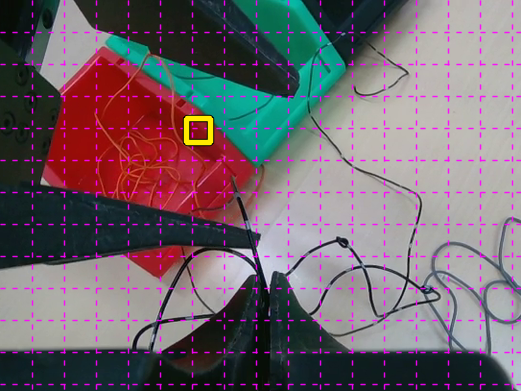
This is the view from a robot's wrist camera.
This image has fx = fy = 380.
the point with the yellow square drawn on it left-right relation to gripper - Left
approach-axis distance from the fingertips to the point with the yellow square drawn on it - 0.173 m
